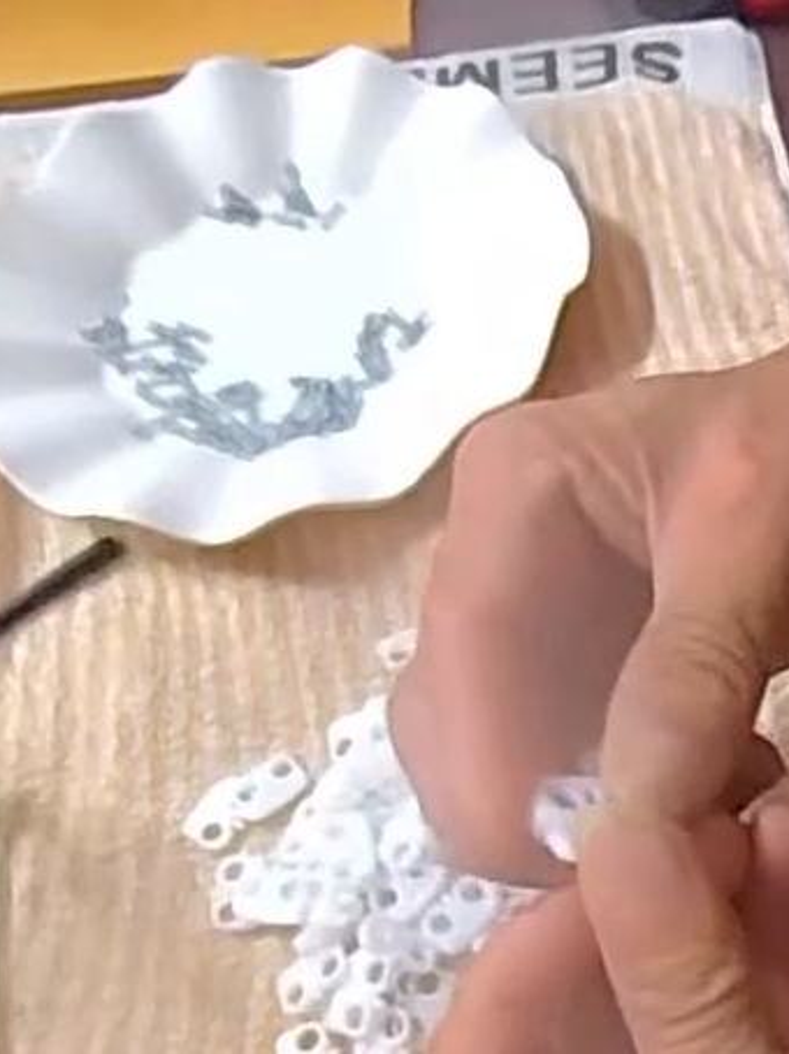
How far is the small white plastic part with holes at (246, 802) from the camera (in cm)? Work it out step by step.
Endpoints: (186, 837), (300, 762)
Physical size ≈ 3.3 cm
Apparent size = √((300 − 186)² + (837 − 762)²) = 136 px
Focal length ≈ 1490 px
Distance = focal length × physical size / apparent size = 1490 × 3.3 / 136 = 36.2 cm
